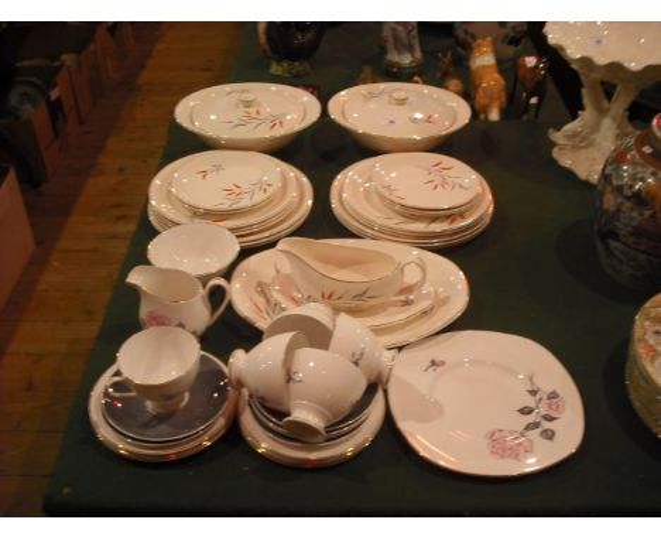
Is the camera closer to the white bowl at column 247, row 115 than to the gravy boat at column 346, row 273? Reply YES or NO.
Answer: NO
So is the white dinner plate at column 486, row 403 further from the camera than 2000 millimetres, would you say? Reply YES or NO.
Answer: NO
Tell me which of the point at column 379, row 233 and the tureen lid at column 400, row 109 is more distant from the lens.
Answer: the tureen lid at column 400, row 109
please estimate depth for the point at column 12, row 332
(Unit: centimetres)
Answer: around 215.3 centimetres
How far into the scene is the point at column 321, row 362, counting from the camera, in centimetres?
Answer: around 117.1 centimetres
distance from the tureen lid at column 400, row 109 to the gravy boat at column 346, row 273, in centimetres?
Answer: around 45.5 centimetres
